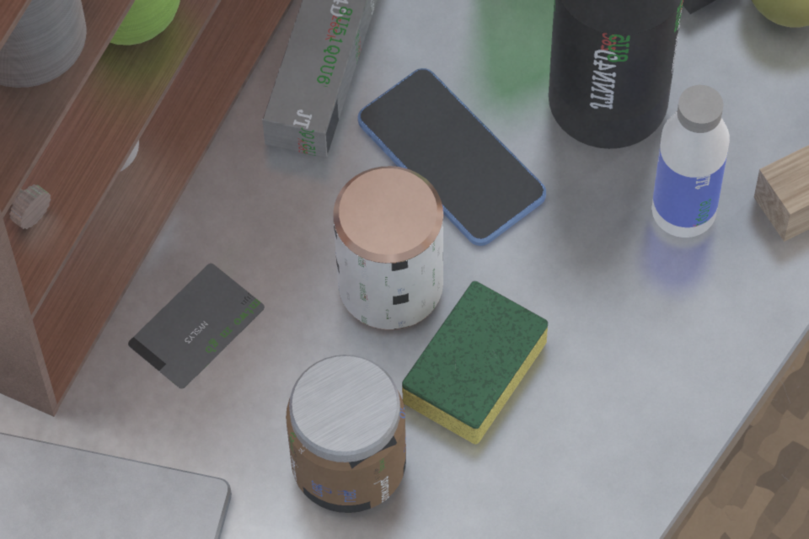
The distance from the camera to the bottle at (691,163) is 1.92 m.
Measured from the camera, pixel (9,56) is 1.72 m away.
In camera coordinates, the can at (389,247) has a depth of 1.89 m.
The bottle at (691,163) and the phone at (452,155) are 0.20 m apart.
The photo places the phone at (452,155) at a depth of 2.04 m.
